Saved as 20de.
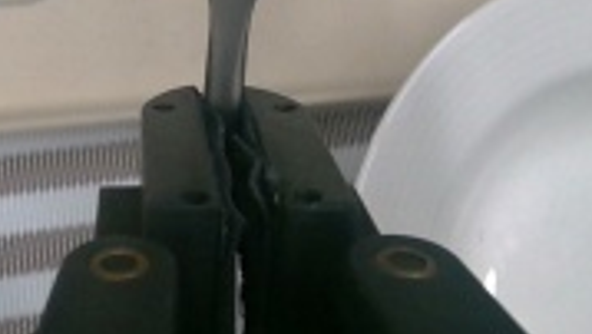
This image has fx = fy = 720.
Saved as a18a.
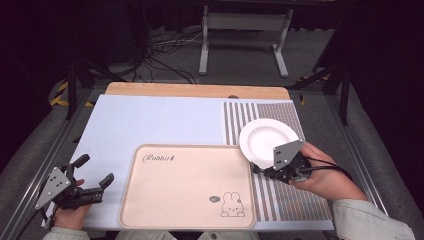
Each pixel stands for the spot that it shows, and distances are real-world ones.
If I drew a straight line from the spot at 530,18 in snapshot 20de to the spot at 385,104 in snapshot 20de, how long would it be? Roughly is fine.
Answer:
distance from the spot at 530,18 in snapshot 20de to the spot at 385,104 in snapshot 20de is roughly 5 centimeters
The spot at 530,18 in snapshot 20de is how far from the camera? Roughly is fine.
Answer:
Looking through the camera, the spot at 530,18 in snapshot 20de is about 22 centimeters away.
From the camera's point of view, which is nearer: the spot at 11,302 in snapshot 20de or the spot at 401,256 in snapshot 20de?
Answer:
For the spot at 11,302 in snapshot 20de versus the spot at 401,256 in snapshot 20de, closer to the camera is the spot at 401,256 in snapshot 20de.
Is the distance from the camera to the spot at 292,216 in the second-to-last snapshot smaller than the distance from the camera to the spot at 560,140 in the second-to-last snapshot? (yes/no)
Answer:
Yes.
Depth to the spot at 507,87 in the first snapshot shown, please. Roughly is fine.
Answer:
The image puts the spot at 507,87 in the first snapshot shown at a depth of 22 centimeters.
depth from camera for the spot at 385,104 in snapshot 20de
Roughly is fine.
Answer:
The range from the camera to the spot at 385,104 in snapshot 20de is 24 centimeters.
